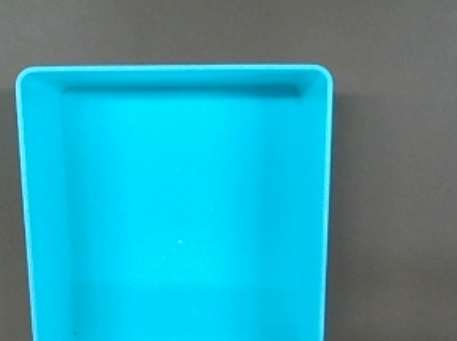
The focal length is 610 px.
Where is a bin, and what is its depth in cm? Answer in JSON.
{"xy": [177, 256], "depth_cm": 57.0}
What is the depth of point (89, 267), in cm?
57.1
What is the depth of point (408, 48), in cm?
53.2
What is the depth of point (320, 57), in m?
0.535
